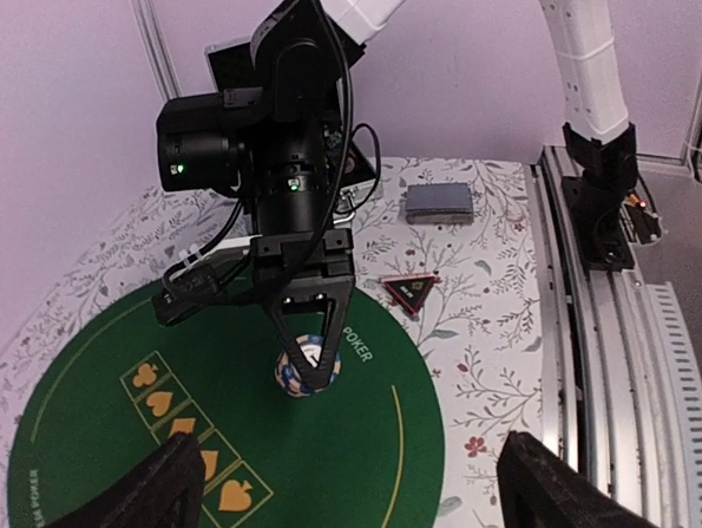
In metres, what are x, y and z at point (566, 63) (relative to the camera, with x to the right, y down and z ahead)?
(0.211, -0.194, 0.319)

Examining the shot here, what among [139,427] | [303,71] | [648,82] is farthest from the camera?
[648,82]

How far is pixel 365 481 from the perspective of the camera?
0.29 meters

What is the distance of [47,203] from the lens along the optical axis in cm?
51.5

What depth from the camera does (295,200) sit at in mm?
267

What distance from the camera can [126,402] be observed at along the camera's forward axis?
1.202 feet

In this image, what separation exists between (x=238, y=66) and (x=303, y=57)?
0.42 metres

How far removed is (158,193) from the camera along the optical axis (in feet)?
2.33

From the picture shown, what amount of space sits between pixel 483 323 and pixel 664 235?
1.017ft

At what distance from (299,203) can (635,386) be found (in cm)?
34.1

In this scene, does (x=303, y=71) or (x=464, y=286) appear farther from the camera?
(x=464, y=286)

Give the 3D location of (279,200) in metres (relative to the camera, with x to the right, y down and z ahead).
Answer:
(-0.049, -0.043, 0.268)

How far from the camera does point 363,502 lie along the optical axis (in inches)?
10.81

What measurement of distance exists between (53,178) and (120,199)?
160 mm

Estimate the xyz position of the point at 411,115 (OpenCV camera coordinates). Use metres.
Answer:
(0.106, -0.262, 0.671)

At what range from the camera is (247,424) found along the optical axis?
13.31 inches

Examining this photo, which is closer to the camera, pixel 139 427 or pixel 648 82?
pixel 139 427

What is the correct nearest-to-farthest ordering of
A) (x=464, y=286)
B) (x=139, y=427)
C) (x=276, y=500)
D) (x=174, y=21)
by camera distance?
1. (x=276, y=500)
2. (x=139, y=427)
3. (x=464, y=286)
4. (x=174, y=21)

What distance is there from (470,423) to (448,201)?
0.952 feet

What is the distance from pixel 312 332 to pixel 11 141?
1.762ft

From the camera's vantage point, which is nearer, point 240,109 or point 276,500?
point 240,109

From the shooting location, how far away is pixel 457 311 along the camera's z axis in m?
0.41

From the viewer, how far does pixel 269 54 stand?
223 mm
